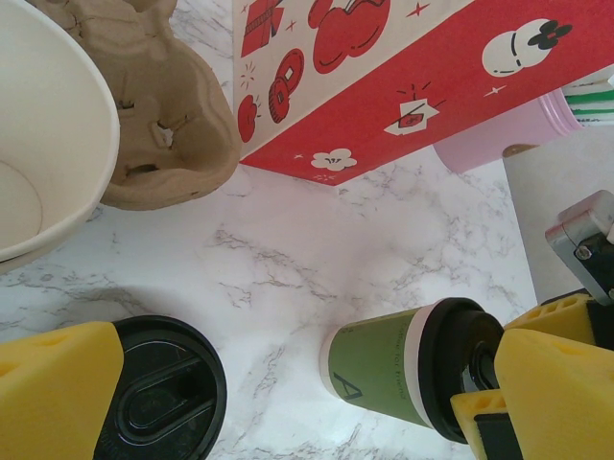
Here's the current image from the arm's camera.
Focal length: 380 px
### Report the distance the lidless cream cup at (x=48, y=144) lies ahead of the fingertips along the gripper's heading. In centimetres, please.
Around 7.6 cm.

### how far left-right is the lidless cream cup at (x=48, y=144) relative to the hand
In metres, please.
Left: 0.106 m.

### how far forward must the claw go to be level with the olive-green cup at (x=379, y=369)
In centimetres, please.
Around 10.1 cm.

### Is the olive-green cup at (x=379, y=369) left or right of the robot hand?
Right.

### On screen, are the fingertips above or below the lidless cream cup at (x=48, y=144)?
Below.

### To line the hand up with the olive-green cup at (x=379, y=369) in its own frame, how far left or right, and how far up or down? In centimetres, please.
Right: 4.6 cm, then down: 13.0 cm.

